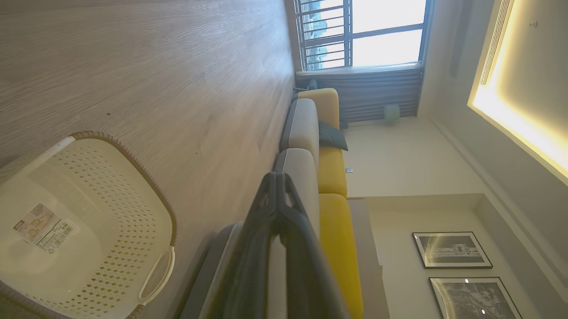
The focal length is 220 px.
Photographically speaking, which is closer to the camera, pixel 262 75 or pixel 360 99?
pixel 262 75

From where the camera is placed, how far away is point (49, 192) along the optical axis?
1.193 feet

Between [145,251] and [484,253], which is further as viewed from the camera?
[484,253]

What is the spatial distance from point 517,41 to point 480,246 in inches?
102.01

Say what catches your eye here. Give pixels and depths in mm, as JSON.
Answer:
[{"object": "basket", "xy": [84, 217], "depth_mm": 418}]

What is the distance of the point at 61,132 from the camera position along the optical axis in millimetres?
400

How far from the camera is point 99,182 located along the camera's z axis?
0.41 metres

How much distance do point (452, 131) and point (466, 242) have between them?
1984 mm

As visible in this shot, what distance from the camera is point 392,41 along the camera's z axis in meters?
4.03

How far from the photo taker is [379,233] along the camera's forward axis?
273.0cm

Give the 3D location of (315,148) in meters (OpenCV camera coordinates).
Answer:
(0.358, -0.043, 2.322)

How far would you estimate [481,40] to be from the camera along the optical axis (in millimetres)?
2941

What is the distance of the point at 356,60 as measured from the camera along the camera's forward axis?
4.21 meters

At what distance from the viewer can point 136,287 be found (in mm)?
397

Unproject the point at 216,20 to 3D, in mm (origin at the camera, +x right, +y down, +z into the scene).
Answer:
(-322, -657, 1063)

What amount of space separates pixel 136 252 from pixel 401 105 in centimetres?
457.7

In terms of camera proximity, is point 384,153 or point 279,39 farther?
point 384,153

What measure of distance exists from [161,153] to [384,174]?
2.98 metres
